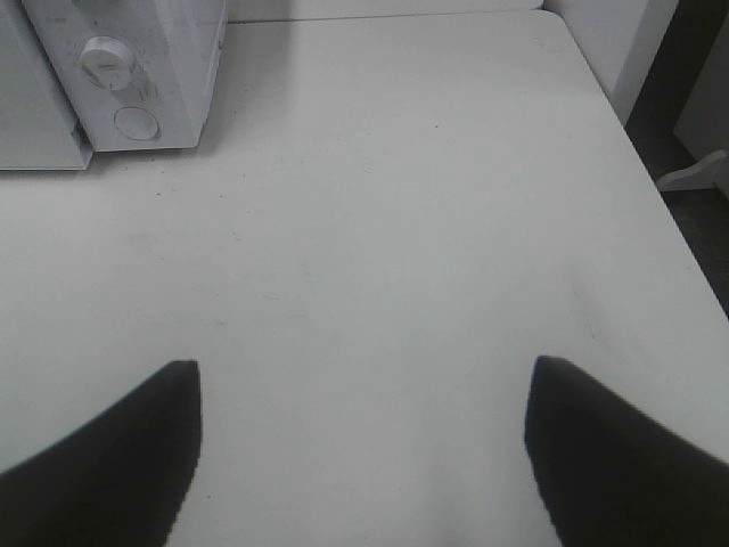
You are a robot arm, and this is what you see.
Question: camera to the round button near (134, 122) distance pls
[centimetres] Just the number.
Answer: 48.9

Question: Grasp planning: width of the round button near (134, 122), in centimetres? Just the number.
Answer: 3.5

